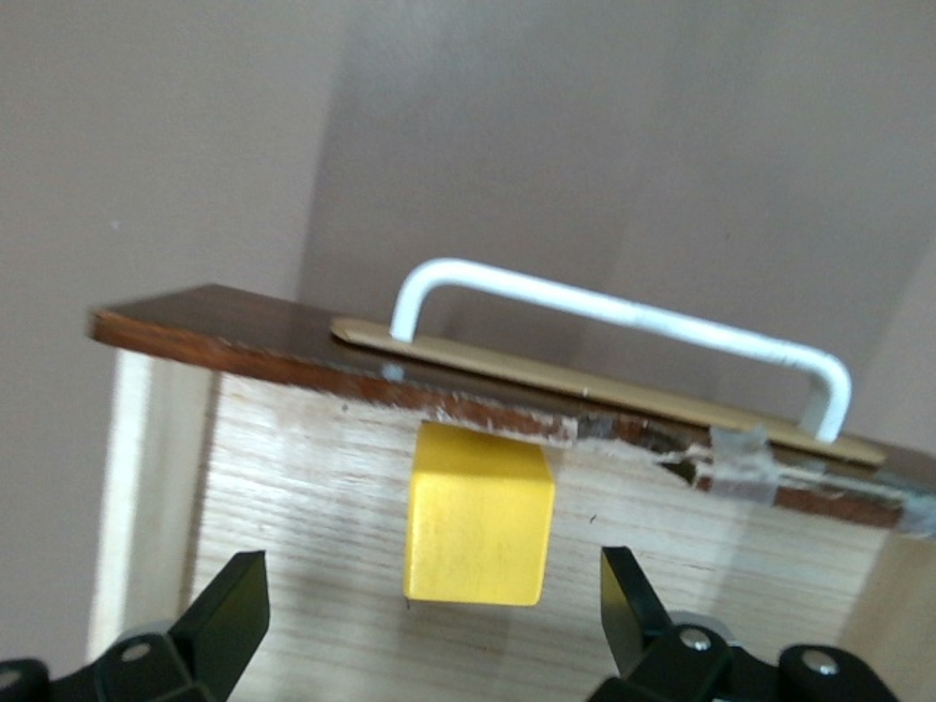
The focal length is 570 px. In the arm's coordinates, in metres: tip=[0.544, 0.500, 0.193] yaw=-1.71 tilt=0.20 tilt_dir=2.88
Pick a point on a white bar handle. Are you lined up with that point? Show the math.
White bar handle: pixel (827, 408)
Going straight down, the gripper lands at: (439, 512)
Error right in the image ≈ 0.136 m
Error up in the image ≈ 0.027 m
Image right, in the arm's axes = (cos(yaw), sin(yaw)) = (cos(-1.71), sin(-1.71)) = (-0.139, -0.990)
Image up, in the arm's axes = (-sin(yaw), cos(yaw)) = (0.990, -0.139)
Move = error right × image right + error up × image up = 0.136 × (-0.139, -0.990) + 0.027 × (0.990, -0.139) = (0.008, -0.138) m
New position = tip + move = (0.544, 0.500) + (0.008, -0.138) = (0.552, 0.362) m
Distance to move = √(0.008² + (-0.138)²) = 0.138 m
Lined up (within 0.02 m)? 0.138 ≥ 0.02, so no
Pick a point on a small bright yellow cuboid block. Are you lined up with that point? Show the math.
Small bright yellow cuboid block: pixel (483, 489)
Going straight down, the gripper lands at: (439, 512)
Error right in the image ≈ 0.014 m
Error up in the image ≈ 0.009 m
Image right, in the arm's axes = (cos(yaw), sin(yaw)) = (cos(-1.71), sin(-1.71)) = (-0.139, -0.990)
Image up, in the arm's axes = (-sin(yaw), cos(yaw)) = (0.990, -0.139)
Move = error right × image right + error up × image up = 0.014 × (-0.139, -0.990) + 0.009 × (0.990, -0.139) = (0.007, -0.015) m
New position = tip + move = (0.544, 0.500) + (0.007, -0.015) = (0.551, 0.485) m
Distance to move = √(0.007² + (-0.015)²) = 0.017 m
Lined up (within 0.02 m)? 0.017 < 0.02, so yes
